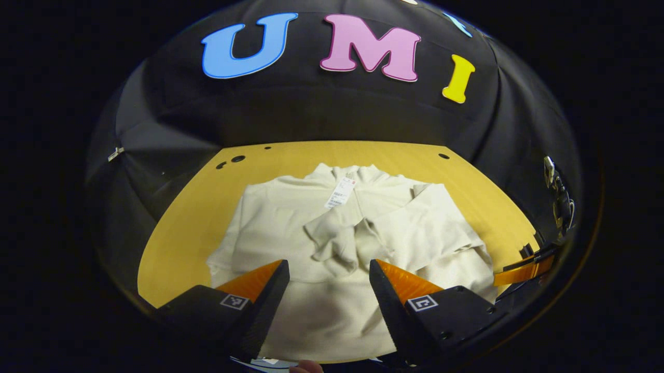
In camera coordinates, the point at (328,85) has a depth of 445 mm.
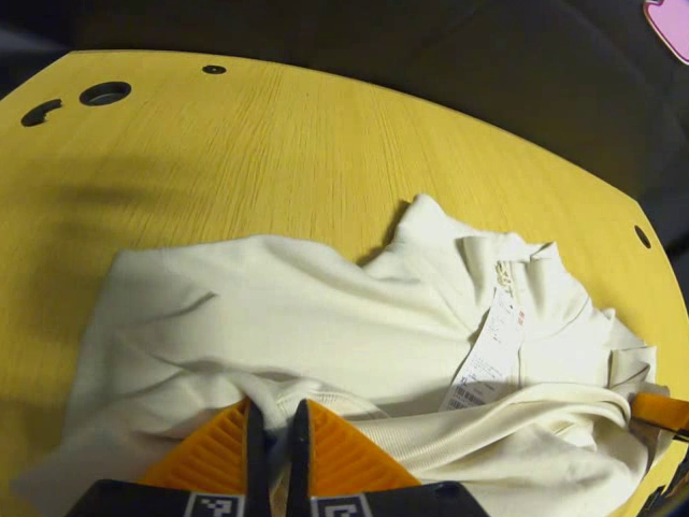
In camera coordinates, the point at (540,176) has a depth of 402 mm.
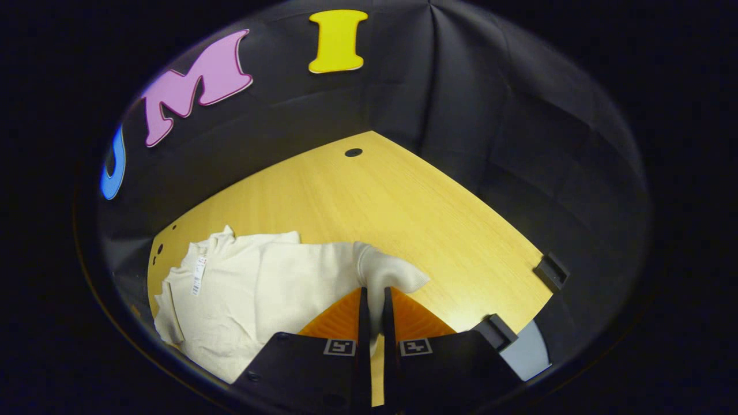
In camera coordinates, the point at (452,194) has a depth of 357 mm.
